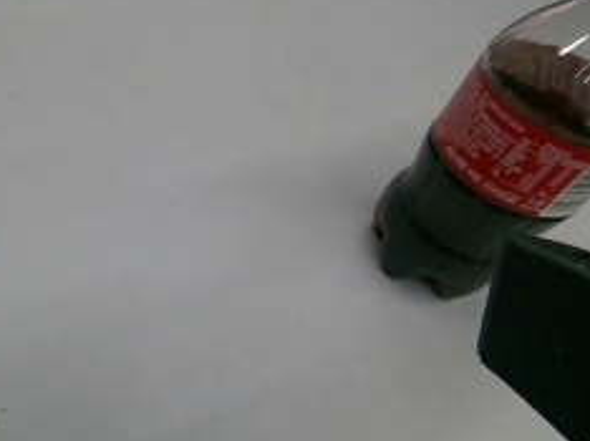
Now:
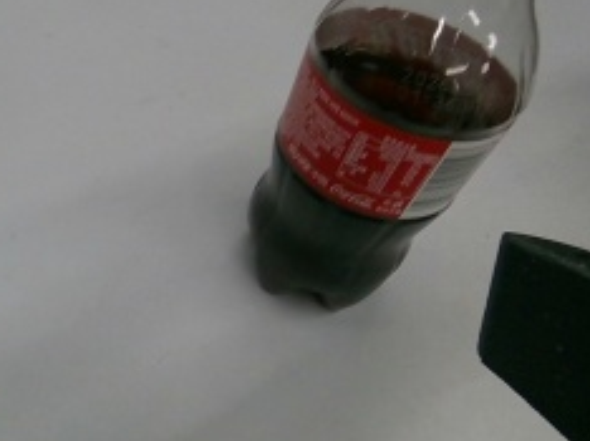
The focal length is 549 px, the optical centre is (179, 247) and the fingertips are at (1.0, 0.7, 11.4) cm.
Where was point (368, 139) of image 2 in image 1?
[531, 145]
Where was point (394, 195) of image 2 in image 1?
[540, 194]
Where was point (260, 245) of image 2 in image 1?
[392, 234]
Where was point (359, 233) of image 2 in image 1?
[497, 226]
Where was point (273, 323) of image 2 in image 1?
[385, 307]
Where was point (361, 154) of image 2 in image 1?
[521, 157]
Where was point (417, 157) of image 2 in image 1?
[570, 163]
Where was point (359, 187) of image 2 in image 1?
[509, 185]
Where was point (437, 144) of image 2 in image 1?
out of view
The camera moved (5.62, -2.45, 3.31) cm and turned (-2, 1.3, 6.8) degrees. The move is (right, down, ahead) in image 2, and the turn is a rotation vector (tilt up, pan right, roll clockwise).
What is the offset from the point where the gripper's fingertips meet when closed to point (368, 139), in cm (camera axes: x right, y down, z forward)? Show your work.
Same point in image 1: (531, 145)
Lens distortion: small
With the camera's turn undone = (531, 145) rotated by (2, -1.3, -6.8) degrees = (501, 86)
Shift in x = 501 - 368 = 133 px
Pixels from centre = 501 - 179 = 322 px
Depth = (focal length * move right - pixels from centre * move ahead) / shift = (549 * 5.62 - 322 * 3.31) / 133 = (3085.38 - 1065.82) / 133 = 2019.56 / 133 = 15.2 cm
Right of the camera = (x - centre x) * depth / focal length = (368 - 179) * 15.2 / 549 = 5.2 cm
Down from the camera = (y - centre y) * depth / focal length = (139 - 247) * 15.2 / 549 = -3.0 cm
From the fingertips = (right, down, depth) - fingertips = (5.2, -3.0, 15.2) - (1.0, 0.7, 11.4) = (4.2, -3.7, 3.8) cm
Between the fingers? no
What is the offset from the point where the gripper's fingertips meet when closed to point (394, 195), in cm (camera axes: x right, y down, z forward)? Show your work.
Same point in image 1: (540, 194)
Lens distortion: small
With the camera's turn undone = (540, 194) rotated by (2, -1.3, -6.8) degrees = (514, 134)
Shift in x = 514 - 394 = 120 px
Pixels from centre = 514 - 179 = 335 px
Depth = (focal length * move right - pixels from centre * move ahead) / shift = (549 * 5.62 - 335 * 3.31) / 120 = (3085.38 - 1108.85) / 120 = 1976.53 / 120 = 16.5 cm
Right of the camera = (x - centre x) * depth / focal length = (394 - 179) * 16.5 / 549 = 6.5 cm
Down from the camera = (y - centre y) * depth / focal length = (195 - 247) * 16.5 / 549 = -1.6 cm
From the fingertips = (right, down, depth) - fingertips = (6.5, -1.6, 16.5) - (1.0, 0.7, 11.4) = (5.5, -2.3, 5.1) cm
Between the fingers? no
